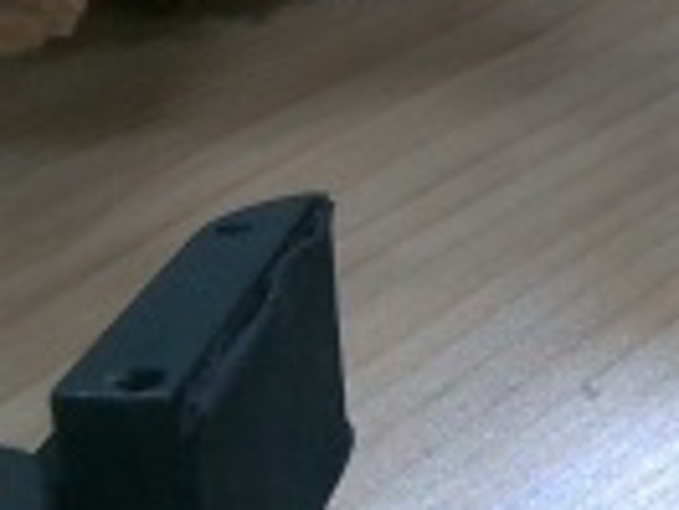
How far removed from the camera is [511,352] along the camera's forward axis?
0.552 ft

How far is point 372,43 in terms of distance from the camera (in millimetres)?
213

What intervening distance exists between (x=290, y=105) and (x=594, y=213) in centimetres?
5.8

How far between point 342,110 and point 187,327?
0.120m

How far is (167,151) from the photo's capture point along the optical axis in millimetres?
202

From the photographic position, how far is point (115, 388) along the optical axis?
80 millimetres

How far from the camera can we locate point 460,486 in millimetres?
156

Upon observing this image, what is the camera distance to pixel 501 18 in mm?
213

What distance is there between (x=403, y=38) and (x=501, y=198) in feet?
0.141

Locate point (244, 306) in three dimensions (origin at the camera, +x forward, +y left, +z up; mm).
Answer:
(91, 7, -4)

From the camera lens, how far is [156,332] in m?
0.087

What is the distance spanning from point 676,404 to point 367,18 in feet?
0.323

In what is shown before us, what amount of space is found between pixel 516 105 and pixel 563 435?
66 millimetres

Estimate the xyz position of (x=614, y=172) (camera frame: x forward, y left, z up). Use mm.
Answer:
(187, -47, 14)

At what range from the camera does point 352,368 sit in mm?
171

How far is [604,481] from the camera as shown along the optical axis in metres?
0.153

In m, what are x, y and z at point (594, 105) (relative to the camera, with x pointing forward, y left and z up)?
(0.197, -0.046, 0.027)
